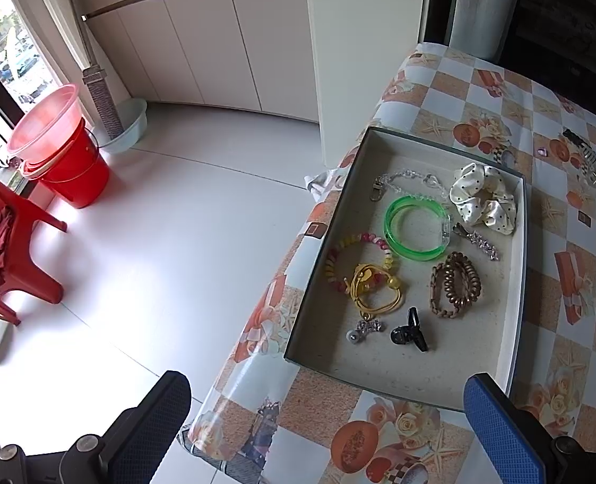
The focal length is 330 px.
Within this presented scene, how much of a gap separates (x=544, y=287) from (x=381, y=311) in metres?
0.207

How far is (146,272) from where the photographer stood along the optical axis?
1.054 metres

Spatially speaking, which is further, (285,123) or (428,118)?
(285,123)

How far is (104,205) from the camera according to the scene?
123.9 centimetres

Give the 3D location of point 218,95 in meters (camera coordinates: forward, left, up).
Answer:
(1.223, 0.329, 0.604)

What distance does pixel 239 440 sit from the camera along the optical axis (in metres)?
0.275

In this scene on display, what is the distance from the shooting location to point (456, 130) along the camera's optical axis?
424 mm

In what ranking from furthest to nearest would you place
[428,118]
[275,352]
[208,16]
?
[208,16] > [428,118] > [275,352]

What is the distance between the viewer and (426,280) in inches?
12.56

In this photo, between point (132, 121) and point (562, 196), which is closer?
point (562, 196)

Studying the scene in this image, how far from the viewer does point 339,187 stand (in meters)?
0.395

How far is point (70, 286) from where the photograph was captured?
1.074 metres

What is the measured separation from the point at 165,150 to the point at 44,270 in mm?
758

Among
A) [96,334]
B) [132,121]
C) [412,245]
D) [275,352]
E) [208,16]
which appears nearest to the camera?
[275,352]

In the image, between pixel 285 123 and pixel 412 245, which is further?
pixel 285 123

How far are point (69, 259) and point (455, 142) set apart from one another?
1.403m

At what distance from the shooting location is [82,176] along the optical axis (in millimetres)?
1139

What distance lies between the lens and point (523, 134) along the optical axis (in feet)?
1.371

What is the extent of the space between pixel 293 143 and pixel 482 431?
122.1 centimetres

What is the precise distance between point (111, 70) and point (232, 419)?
1.639 meters

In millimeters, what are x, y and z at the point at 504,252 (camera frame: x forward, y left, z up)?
(325, -238, -6)

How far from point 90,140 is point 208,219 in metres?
0.686

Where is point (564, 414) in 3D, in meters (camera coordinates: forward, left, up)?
(0.228, -0.288, -0.179)
